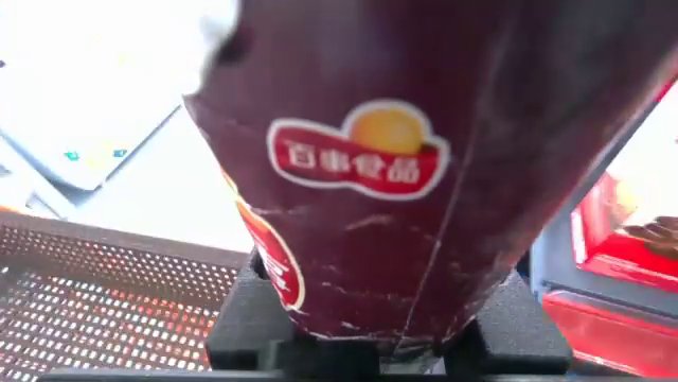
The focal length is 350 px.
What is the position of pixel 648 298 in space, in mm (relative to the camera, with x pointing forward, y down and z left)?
(231, 69, -205)

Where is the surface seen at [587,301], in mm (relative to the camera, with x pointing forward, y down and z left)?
(240, 74, -170)

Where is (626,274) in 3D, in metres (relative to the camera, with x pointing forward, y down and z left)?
(0.235, 0.054, -0.194)

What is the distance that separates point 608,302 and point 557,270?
3.5 cm

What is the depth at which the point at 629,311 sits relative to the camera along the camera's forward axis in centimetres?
23.1

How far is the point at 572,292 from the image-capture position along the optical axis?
0.244 metres

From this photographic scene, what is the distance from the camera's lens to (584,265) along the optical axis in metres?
0.246

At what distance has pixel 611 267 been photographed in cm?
23.7

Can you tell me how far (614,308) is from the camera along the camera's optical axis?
23.4 cm

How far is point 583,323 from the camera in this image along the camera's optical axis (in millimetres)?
241

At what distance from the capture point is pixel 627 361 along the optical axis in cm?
22.8

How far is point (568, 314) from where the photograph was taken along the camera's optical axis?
244mm

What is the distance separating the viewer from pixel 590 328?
239mm
